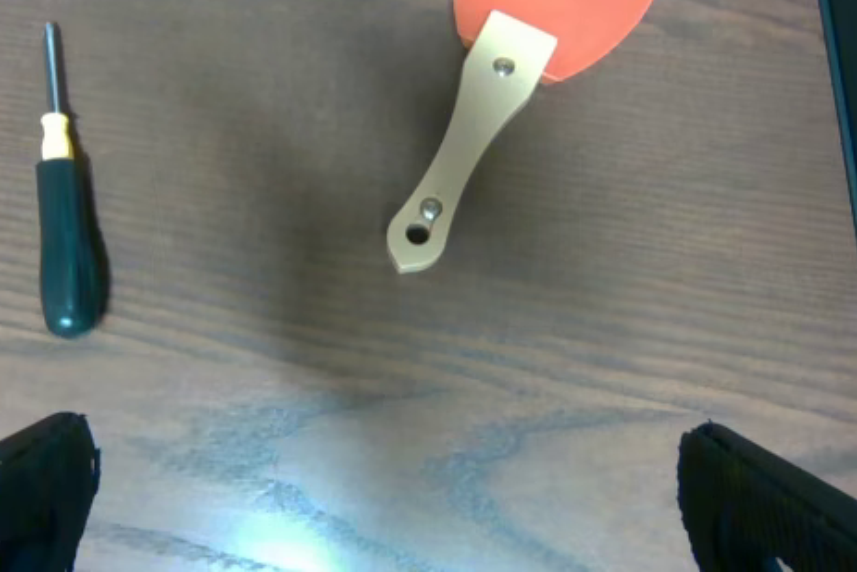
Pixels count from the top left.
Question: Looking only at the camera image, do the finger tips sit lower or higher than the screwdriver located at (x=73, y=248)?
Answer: In the camera image, the finger tips appear lower than the screwdriver located at (x=73, y=248).

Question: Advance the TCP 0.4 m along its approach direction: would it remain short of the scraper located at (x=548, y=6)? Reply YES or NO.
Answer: NO

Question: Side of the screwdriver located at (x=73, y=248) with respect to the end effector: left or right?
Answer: Left, no doubt.

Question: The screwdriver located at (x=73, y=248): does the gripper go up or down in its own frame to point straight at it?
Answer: Go down.

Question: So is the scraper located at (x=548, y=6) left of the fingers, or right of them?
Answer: Right, that's it.

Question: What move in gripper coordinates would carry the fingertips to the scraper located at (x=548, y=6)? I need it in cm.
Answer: Shift 7.5 cm right, 4.6 cm up and 23.5 cm forward.

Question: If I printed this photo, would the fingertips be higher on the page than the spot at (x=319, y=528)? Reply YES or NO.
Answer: YES.

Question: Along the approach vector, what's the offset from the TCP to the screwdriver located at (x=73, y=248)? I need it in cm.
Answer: 15.0 cm in the pointing direction.

